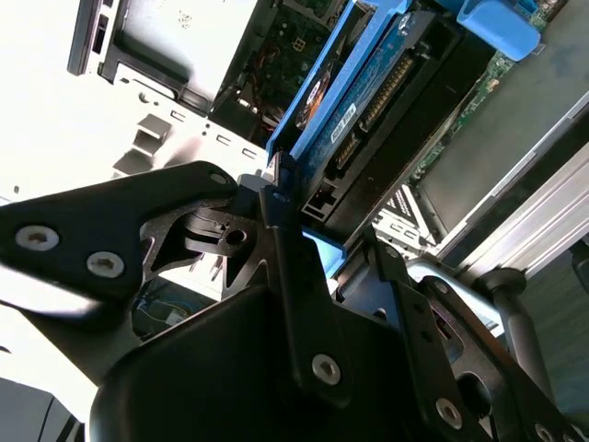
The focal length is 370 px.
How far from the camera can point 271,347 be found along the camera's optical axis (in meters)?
0.073

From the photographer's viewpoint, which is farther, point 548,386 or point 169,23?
point 548,386

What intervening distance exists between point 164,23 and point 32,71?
28.5 cm

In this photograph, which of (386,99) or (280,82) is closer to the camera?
(386,99)

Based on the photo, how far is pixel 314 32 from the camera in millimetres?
373

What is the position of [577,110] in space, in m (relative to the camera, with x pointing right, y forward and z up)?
(0.207, 0.262, 0.079)

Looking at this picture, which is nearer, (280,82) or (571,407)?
(280,82)

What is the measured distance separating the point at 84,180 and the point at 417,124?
20.28 inches

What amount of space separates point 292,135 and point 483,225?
0.211 m

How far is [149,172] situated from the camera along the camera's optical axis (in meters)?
0.095

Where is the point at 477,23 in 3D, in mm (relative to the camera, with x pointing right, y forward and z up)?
(48, 93, 50)

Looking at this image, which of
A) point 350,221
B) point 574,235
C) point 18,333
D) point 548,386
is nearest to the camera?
point 18,333

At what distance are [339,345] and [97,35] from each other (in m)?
0.274

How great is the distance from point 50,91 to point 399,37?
478 millimetres

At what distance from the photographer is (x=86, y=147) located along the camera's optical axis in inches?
18.85

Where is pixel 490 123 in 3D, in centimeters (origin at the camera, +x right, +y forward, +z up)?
(20.6, 37.8, 10.0)

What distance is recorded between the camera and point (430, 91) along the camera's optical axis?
0.108 metres

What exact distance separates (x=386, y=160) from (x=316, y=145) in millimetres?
31

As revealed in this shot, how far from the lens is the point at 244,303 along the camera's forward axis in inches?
3.12

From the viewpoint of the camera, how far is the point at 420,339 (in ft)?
0.286

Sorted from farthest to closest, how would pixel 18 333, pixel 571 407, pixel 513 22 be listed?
1. pixel 571 407
2. pixel 513 22
3. pixel 18 333

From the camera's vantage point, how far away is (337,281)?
135mm

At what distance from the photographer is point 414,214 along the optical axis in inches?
14.73
